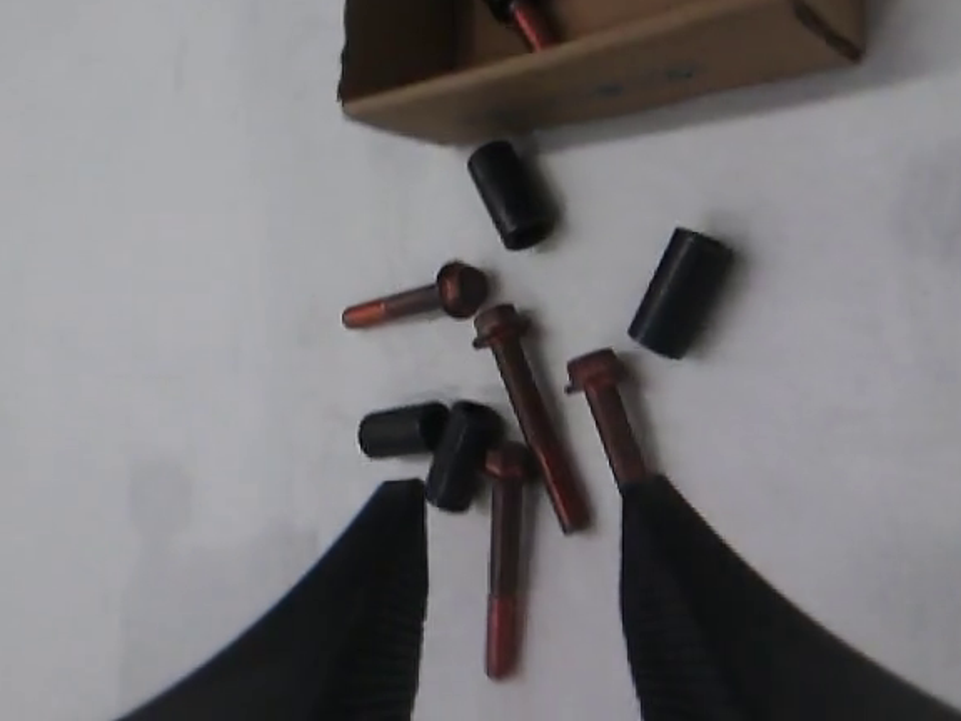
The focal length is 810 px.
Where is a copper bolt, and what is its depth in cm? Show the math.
Pixel: (508, 463)
Edge pixels: (508, 443), (508, 676)
Apparent span = 676 - 443 = 233 px
Real span: about 7.3 cm
Depth = focal length * real span / apparent span = 810 * 7.3 / 233 = 25.4 cm
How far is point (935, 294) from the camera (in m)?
0.192
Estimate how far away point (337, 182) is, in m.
0.333
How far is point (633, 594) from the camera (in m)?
0.100
